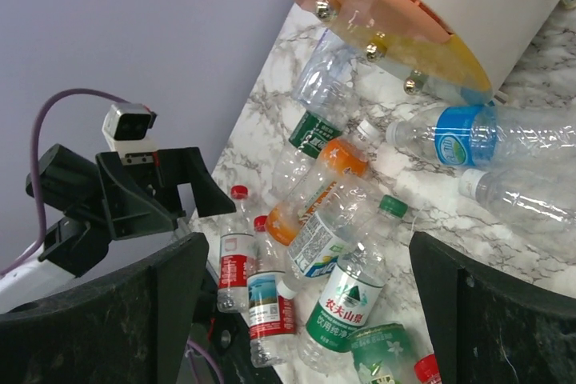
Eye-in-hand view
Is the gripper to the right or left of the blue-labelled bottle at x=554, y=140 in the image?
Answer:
Left.
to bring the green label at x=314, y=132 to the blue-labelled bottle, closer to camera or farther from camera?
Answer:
Closer.
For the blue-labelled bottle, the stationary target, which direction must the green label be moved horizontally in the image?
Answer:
Right.
